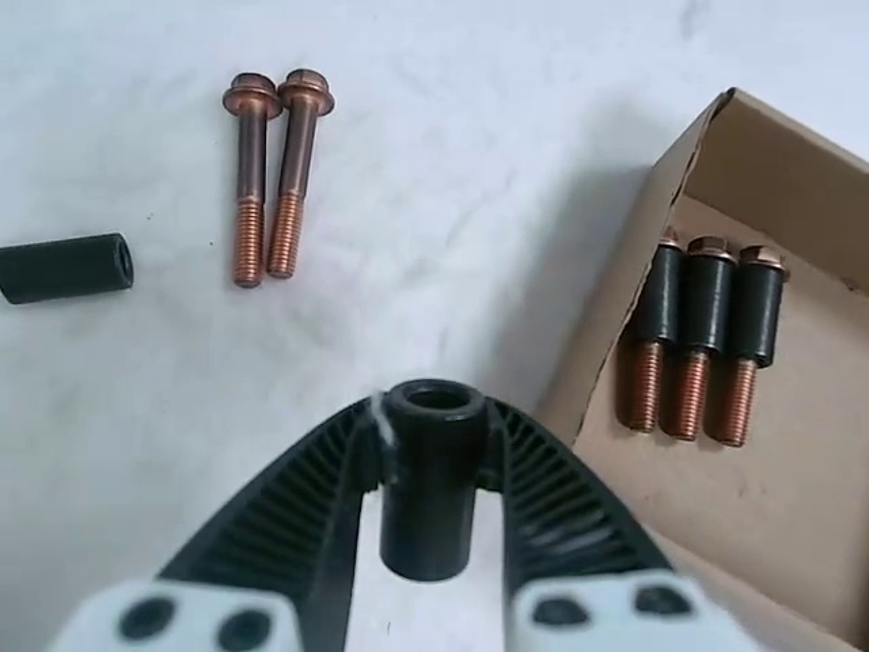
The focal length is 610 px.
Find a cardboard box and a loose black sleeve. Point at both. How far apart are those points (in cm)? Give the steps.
Cardboard box: pixel (803, 177), depth ≈ 22.1 cm
Loose black sleeve: pixel (65, 266), depth ≈ 18.8 cm
Difference in the image plane ≈ 24.7 cm
Depth difference = 22.1 − 18.8 = 3.3 cm
Distance = √(difference in the image plane² + depth difference²) = √(24.7² + 3.3²) = 24.9 cm
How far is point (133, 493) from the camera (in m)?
0.189
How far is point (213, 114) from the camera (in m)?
0.229
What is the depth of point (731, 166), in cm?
23.2
